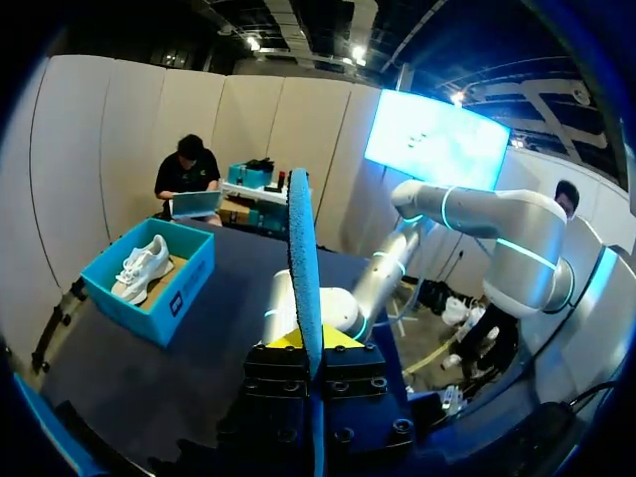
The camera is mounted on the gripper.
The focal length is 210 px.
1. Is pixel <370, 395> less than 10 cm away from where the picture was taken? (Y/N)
Y.
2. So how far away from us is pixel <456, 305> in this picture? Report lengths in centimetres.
Approximately 186.8 cm.
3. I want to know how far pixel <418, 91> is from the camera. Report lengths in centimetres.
Looks like 404.4 cm.
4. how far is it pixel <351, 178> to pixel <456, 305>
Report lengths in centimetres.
The distance is about 178.0 cm.
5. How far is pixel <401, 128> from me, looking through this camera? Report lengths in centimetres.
Maybe 135.7 cm.
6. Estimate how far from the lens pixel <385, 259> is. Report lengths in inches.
It's 20.1 in away.
